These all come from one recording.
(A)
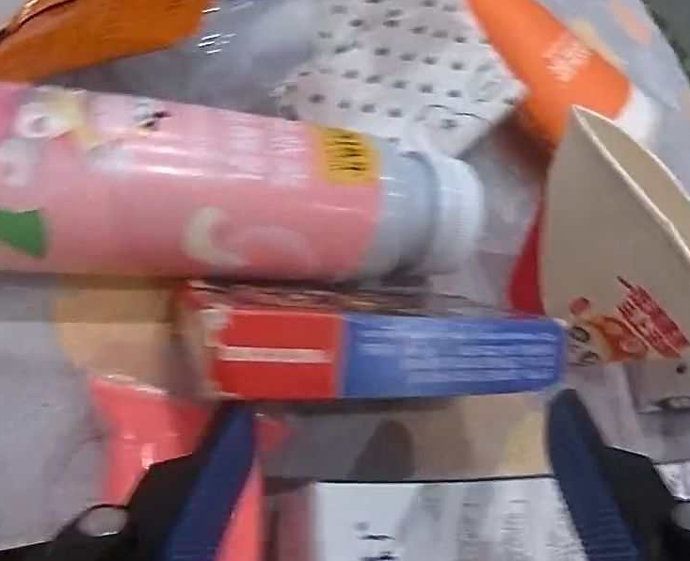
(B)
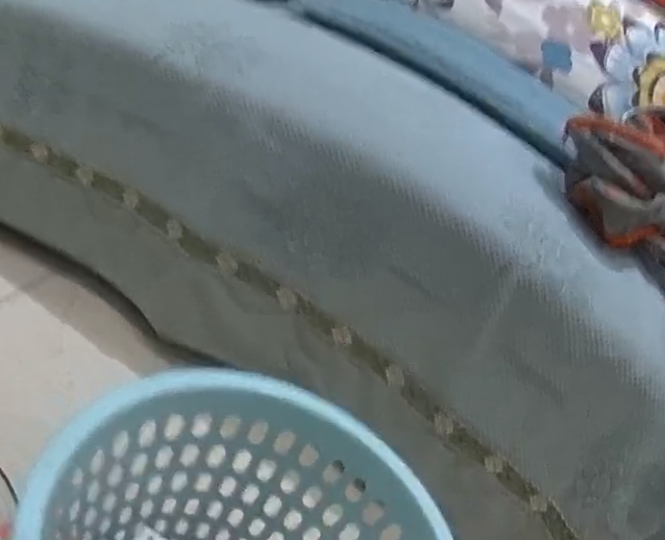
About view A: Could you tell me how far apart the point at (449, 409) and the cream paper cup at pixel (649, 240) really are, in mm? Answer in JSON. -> {"answer_mm": 83}
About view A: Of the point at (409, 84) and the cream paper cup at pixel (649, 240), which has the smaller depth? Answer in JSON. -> {"answer": "cream paper cup at pixel (649, 240)"}
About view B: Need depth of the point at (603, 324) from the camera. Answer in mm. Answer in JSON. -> {"answer_mm": 603}
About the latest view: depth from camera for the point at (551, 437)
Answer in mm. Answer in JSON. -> {"answer_mm": 647}
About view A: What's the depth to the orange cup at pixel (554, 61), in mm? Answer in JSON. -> {"answer_mm": 226}
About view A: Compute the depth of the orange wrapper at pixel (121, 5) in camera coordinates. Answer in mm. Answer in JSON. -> {"answer_mm": 153}
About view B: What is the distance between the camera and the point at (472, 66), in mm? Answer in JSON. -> {"answer_mm": 923}
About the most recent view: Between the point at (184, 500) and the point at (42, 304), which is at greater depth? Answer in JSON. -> {"answer": "point at (42, 304)"}
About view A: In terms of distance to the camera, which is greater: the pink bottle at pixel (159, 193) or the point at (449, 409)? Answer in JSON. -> {"answer": "point at (449, 409)"}
